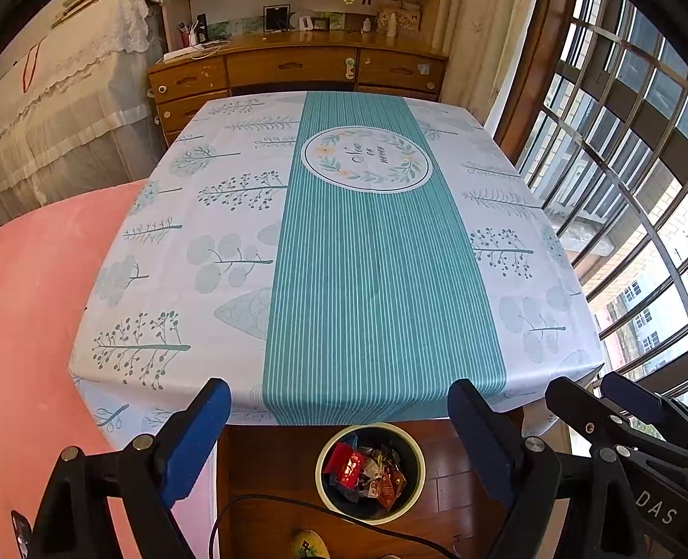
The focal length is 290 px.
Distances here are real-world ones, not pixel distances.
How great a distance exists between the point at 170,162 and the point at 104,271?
0.23 m

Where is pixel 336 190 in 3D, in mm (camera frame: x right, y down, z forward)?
(-10, -117, 371)

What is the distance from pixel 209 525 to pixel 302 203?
1.929 ft

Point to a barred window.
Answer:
(623, 171)

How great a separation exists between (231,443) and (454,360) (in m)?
0.76

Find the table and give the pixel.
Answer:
(375, 291)

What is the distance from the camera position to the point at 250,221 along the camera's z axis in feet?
1.09

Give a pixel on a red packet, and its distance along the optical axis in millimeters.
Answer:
(348, 466), 584 millimeters

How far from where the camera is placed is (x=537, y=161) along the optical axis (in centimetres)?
86.4

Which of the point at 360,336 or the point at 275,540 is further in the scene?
the point at 275,540

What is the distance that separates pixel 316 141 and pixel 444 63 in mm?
852

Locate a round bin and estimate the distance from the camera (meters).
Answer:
[319,474], 0.510 meters

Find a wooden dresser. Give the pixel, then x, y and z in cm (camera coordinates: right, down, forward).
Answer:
[299,69], at (-15.6, -78.7, 87.9)

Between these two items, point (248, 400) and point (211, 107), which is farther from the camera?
point (211, 107)

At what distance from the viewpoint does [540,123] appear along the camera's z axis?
75.8cm

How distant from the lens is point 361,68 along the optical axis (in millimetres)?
889

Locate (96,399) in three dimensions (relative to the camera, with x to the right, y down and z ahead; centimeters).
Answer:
(-28.6, 13.2, 22.6)

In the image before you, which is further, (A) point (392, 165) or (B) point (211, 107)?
(B) point (211, 107)

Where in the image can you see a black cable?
(288, 500)

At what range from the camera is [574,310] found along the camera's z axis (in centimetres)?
29.4

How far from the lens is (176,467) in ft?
0.20

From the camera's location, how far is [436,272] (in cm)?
30.6

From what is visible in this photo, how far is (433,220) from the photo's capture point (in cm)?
35.2
